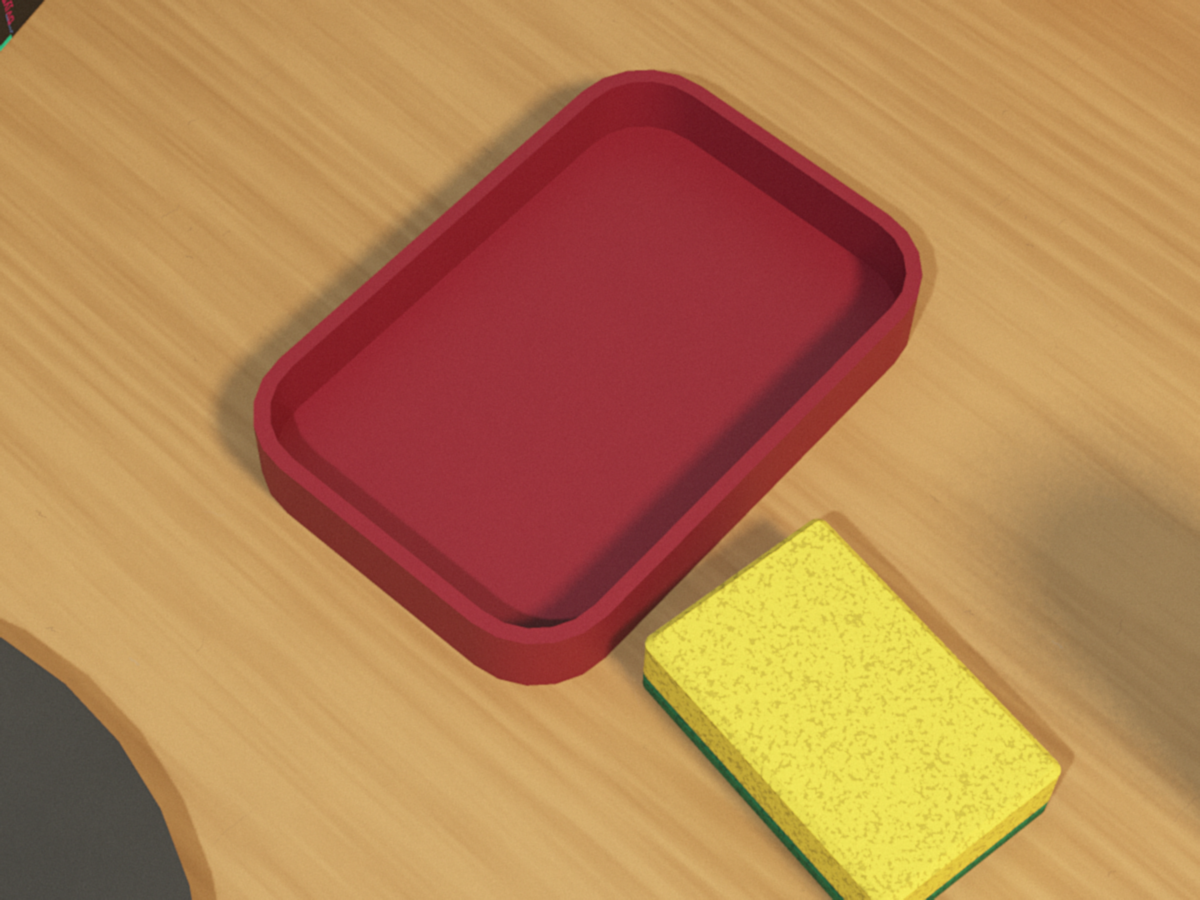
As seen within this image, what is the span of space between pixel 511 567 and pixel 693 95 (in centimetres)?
15.0

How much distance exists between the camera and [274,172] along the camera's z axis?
0.745m

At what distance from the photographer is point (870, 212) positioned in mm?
713

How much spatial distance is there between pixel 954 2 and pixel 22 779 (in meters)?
0.359

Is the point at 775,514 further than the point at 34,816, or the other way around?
the point at 775,514

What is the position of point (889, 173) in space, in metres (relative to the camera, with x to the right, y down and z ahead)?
(0.083, -0.079, 0.749)

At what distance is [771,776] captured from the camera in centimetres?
62.4

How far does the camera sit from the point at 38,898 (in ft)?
2.035

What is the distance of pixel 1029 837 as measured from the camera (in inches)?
25.34

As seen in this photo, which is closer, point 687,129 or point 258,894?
point 258,894

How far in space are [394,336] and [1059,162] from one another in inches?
7.86

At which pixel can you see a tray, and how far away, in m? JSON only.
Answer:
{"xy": [586, 373], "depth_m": 0.708}

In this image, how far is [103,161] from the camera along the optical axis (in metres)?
0.746

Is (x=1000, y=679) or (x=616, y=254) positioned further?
(x=616, y=254)

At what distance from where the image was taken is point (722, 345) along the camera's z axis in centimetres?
71.4

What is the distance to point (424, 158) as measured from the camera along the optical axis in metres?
0.749

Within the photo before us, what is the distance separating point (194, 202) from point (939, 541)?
23.1 cm

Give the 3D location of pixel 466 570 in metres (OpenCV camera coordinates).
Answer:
(-0.035, 0.031, 0.676)
